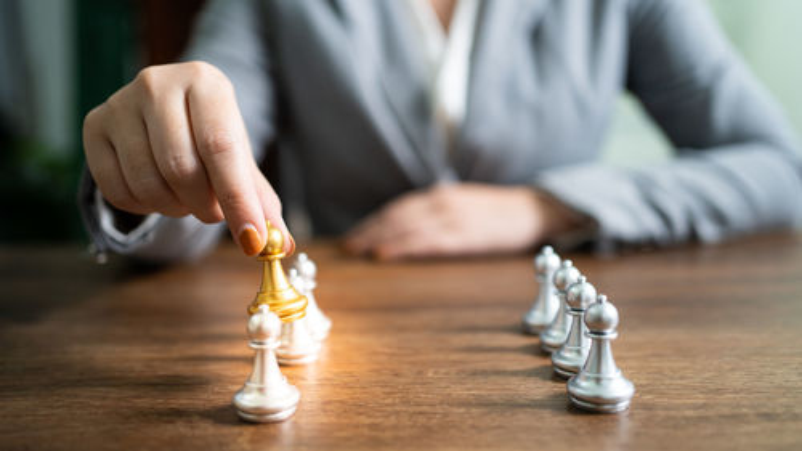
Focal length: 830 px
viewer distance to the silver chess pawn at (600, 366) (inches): 13.4
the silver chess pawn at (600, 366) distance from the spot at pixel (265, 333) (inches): 5.4
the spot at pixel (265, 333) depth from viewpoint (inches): 13.3
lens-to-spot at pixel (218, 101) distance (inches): 16.4
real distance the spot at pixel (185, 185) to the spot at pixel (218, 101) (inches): 1.8
